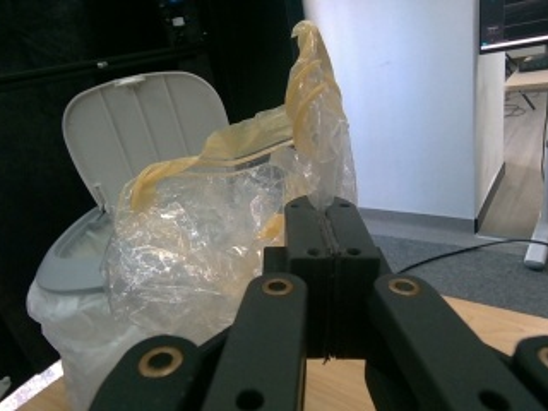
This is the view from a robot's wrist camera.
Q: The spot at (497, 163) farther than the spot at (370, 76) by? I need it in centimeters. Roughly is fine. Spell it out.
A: thirty-two centimetres
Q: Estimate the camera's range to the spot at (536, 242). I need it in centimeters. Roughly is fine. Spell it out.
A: one hundred forty-six centimetres
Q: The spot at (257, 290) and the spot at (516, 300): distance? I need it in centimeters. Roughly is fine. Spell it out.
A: one hundred fifty-one centimetres
